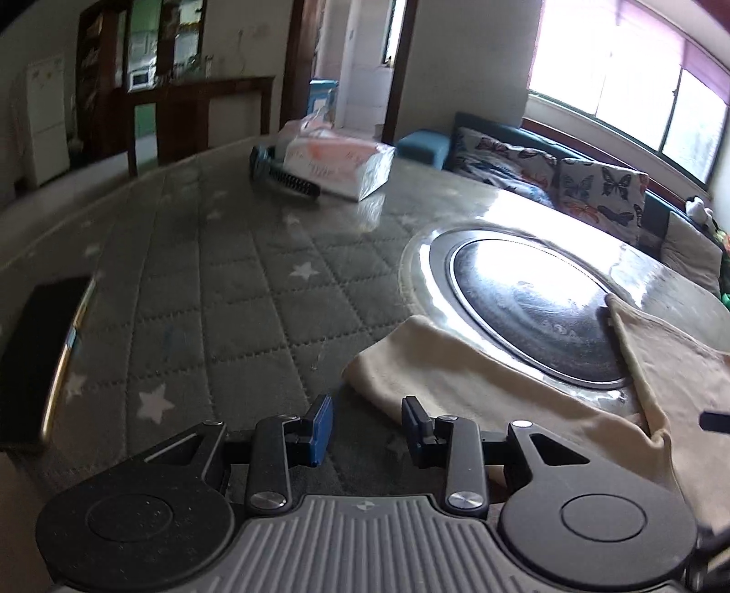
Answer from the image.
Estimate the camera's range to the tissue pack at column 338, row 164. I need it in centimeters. 38.1 centimetres
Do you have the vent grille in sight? no
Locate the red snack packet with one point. This photo doesn't show any red snack packet.
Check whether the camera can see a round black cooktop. yes
